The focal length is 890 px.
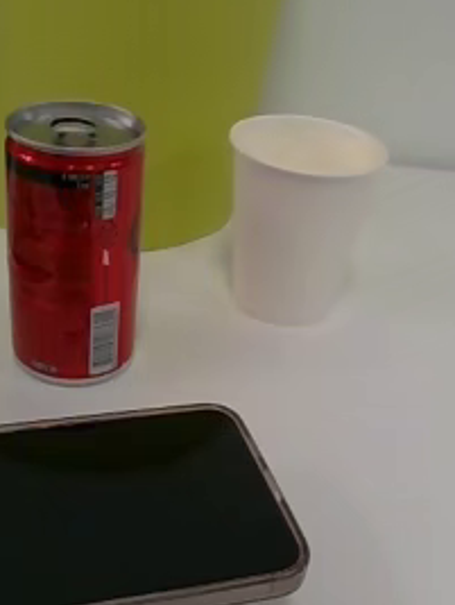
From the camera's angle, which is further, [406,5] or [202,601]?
[406,5]

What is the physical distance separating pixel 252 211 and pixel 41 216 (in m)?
0.11

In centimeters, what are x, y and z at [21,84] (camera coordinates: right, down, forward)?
(-9.8, -10.3, 43.2)

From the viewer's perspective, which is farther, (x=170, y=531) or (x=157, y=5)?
(x=157, y=5)

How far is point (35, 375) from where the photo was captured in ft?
1.23

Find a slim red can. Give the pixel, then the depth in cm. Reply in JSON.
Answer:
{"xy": [75, 245], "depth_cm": 33.3}

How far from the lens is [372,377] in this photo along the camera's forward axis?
1.325 ft

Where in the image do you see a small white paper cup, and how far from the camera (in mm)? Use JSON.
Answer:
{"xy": [299, 214], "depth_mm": 393}

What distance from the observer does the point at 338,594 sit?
0.951 ft

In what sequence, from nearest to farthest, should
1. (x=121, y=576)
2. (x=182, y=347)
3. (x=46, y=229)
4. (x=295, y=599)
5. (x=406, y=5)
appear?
(x=121, y=576) < (x=295, y=599) < (x=46, y=229) < (x=182, y=347) < (x=406, y=5)

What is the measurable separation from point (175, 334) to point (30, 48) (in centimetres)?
14.8

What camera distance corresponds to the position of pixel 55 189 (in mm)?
321

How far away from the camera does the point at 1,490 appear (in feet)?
0.85

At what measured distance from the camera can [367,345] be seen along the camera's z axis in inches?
16.78

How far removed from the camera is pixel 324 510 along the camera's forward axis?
32.4 centimetres

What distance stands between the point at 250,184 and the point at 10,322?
0.13 m

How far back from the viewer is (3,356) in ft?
1.26

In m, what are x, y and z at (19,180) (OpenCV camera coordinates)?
(-0.076, -0.044, 0.327)

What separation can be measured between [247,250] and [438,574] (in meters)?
0.18
